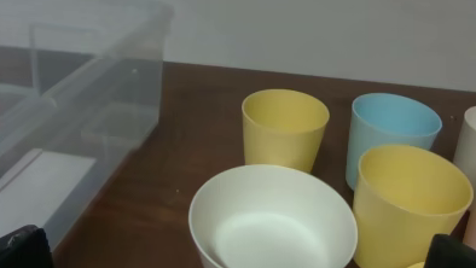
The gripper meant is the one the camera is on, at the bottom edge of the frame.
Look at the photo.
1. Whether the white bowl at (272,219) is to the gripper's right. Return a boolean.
True
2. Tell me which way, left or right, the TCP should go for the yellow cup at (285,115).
right
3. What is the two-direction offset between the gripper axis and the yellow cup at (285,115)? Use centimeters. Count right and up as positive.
(5.0, -8.1)
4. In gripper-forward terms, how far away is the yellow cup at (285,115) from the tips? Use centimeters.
27.5
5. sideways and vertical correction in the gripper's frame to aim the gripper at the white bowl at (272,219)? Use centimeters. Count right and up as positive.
(3.3, -14.4)
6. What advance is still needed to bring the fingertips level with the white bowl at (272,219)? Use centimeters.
19.7
